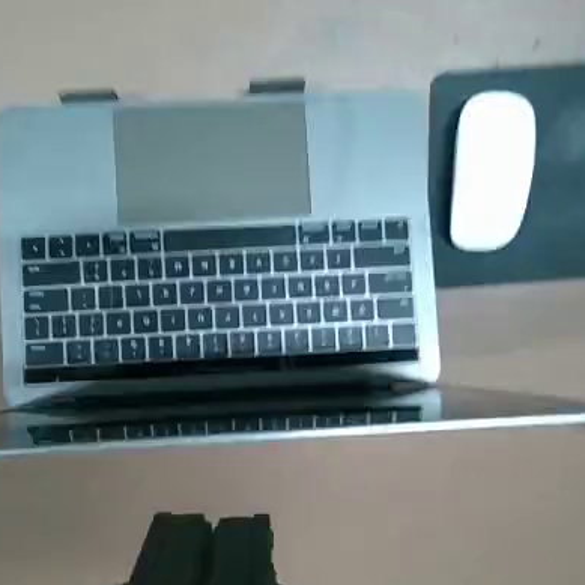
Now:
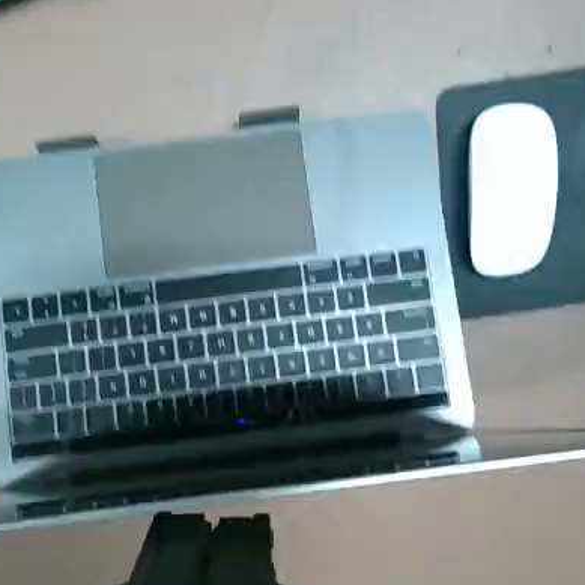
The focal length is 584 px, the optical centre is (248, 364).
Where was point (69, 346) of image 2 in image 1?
[81, 284]
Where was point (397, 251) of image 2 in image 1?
[384, 220]
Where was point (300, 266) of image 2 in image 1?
[295, 227]
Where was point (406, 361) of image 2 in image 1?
[384, 319]
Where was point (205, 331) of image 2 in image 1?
[205, 279]
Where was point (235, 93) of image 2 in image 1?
[246, 60]
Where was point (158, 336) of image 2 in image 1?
[163, 280]
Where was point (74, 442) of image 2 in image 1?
[82, 371]
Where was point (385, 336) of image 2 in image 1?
[367, 295]
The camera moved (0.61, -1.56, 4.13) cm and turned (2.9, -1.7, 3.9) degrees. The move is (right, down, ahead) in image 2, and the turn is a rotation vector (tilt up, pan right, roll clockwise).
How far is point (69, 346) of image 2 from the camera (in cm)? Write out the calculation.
Same point in image 1: (81, 284)
Lens distortion: small
Without the rotation = (81, 284) rotated by (-2.9, 1.7, -3.9) degrees = (96, 325)
Shift in x = 96 - 69 = 27 px
Pixels from centre = 96 - 248 = -152 px
Depth = (focal length * move right - pixels from centre * move ahead) / shift = (584 * 0.61 - (-152) * 4.13) / 27 = (356.24 - (-627.76)) / 27 = 984 / 27 = 36.4 cm
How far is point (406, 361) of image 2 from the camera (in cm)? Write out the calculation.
Same point in image 1: (384, 319)
Lens distortion: small
Without the rotation = (384, 319) rotated by (-2.9, 1.7, -3.9) degrees = (400, 339)
Shift in y = 339 - 361 = -22 px
Pixels from centre = 339 - 364 = -25 px
Depth = (focal length * move down - pixels from centre * move ahead) / shift = (584 * (-1.56) - (-25) * 4.13) / (-22) = (-911.04 - (-103.25)) / (-22) = -807.79 / (-22) = 36.7 cm
